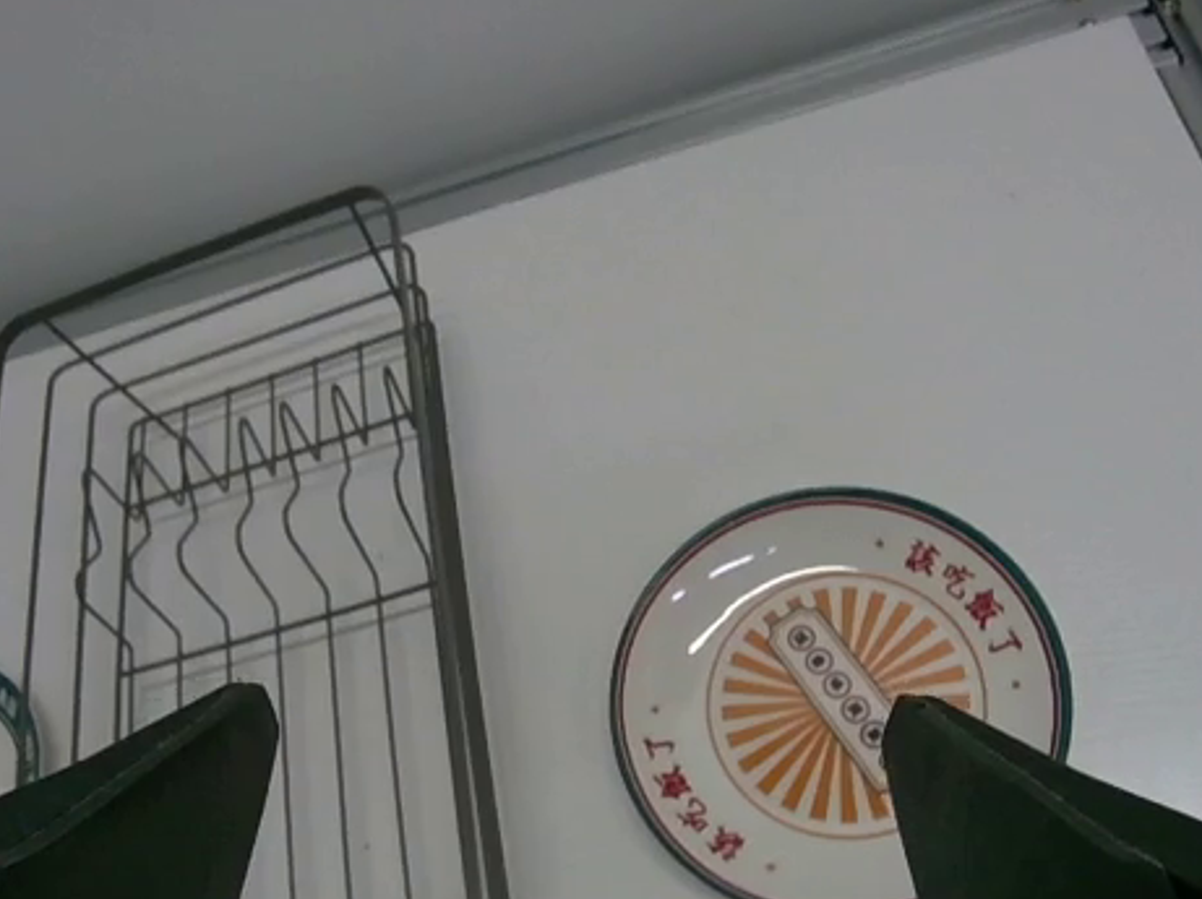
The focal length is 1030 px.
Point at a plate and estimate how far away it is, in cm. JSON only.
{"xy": [827, 603], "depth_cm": 49.1}
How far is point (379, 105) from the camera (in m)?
0.660
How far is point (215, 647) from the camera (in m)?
0.583
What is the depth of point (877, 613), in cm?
48.2
